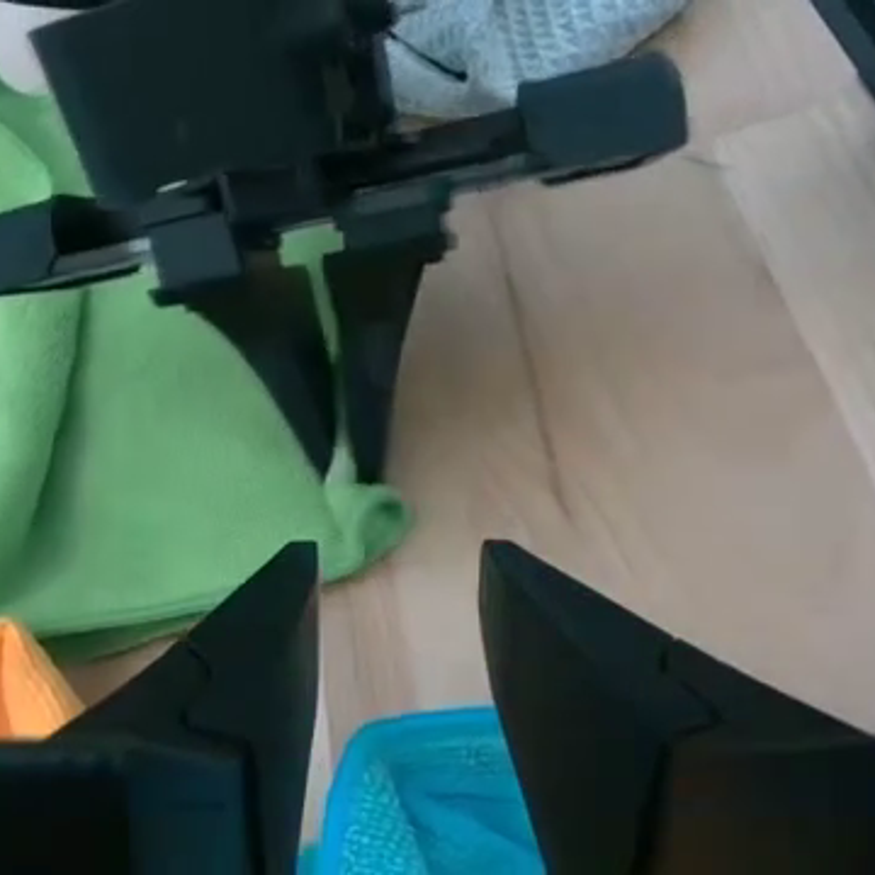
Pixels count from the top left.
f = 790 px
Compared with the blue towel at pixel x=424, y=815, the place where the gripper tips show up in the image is higher.
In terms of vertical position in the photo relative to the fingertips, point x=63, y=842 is further down.
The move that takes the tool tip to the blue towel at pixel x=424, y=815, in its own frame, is 1.0 cm right, 7.4 cm down and 3.2 cm forward.
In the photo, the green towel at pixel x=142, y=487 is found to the left of the gripper.
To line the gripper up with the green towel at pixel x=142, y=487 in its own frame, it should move 7.0 cm left and 4.2 cm down.
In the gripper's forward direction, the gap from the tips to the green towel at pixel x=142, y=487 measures 13.3 cm.
